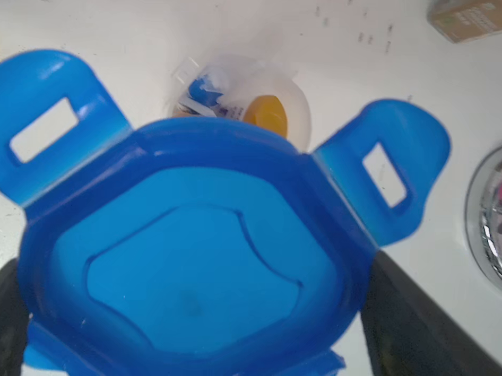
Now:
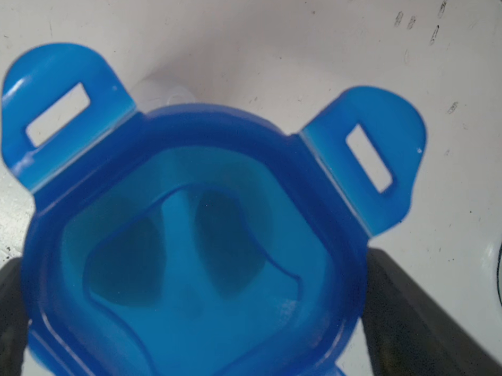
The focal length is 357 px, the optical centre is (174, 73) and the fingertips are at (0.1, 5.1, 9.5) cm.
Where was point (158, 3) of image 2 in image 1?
[196, 33]
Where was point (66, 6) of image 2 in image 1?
[135, 35]
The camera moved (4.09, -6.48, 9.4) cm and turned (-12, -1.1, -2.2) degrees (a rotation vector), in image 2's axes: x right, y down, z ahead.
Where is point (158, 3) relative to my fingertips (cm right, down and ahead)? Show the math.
Same point in image 1: (196, 33)
Lens distortion: small
Without the rotation = (196, 33) rotated by (12, 1.1, 2.2) degrees = (207, -45)
Parallax in x = 207 - 158 = 49 px
Pixels from centre = 207 - 174 = 33 px
Depth = (focal length × move right - pixels from centre × move ahead) / parallax = (357 × 4.09 - 33 × 9.4) / 49 = (1460.13 - 310.2) / 49 = 1149.93 / 49 = 23.5 cm
Right of the camera ≈ -1.0 cm
Down from the camera ≈ -4.3 cm
From the fingertips = (right, down, depth) - fingertips = (-1.0, -4.3, 23.5) - (0.1, 5.1, 9.5) = (-1.1, -9.4, 14.0) cm
Between the fingers? no
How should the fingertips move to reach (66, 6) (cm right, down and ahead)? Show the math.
Same point in image 1: (135, 35)
Lens distortion: small
Without the rotation = (135, 35) rotated by (12, 1.1, 2.2) degrees = (143, -45)
Parallax in x = 143 - 66 = 77 px
Pixels from centre = 143 - 174 = -31 px
Depth = (focal length × move right - pixels from centre × move ahead) / parallax = (357 × 4.09 - (-31) × 9.4) / 77 = (1460.13 - (-291.4)) / 77 = 1751.53 / 77 = 22.7 cm
Right of the camera ≈ -6.9 cm
Down from the camera ≈ -4.0 cm
From the fingertips = (right, down, depth) - fingertips = (-6.9, -4.0, 22.7) - (0.1, 5.1, 9.5) = (-7.0, -9.1, 13.2) cm
Between the fingers? no
